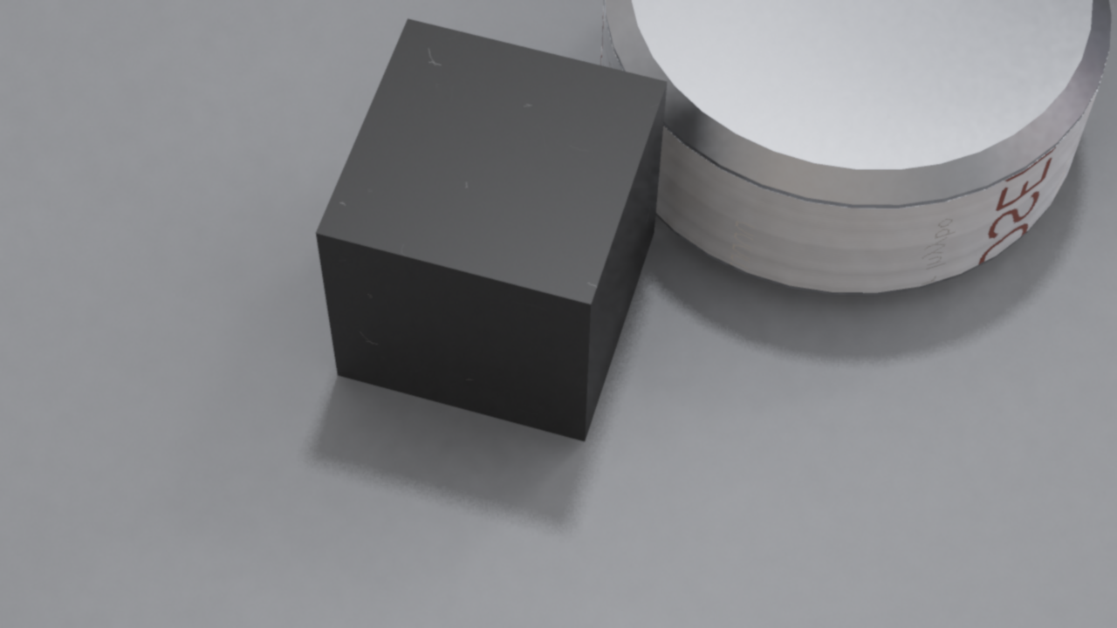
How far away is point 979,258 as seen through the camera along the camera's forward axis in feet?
1.21

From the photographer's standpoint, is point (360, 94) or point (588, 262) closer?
point (588, 262)

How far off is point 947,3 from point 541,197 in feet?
0.27

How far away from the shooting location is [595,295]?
32.4cm

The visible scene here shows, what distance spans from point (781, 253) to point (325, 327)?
3.05 inches

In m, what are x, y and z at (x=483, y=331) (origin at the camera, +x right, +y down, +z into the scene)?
(-0.012, 0.003, 0.338)

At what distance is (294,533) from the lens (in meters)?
0.35

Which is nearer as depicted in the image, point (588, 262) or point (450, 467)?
point (588, 262)

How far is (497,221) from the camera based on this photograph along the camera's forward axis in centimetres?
32.9

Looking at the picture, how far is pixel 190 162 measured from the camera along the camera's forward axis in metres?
0.39

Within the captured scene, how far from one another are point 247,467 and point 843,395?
99mm

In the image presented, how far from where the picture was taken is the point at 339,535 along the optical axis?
0.35 meters

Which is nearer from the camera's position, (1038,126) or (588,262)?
(588,262)

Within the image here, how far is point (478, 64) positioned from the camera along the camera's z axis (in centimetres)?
34.5

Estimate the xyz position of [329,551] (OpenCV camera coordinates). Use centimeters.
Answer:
(-3.6, 3.8, 34.8)

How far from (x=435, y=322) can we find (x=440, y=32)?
0.153ft

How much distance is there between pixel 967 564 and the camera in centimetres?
34.8
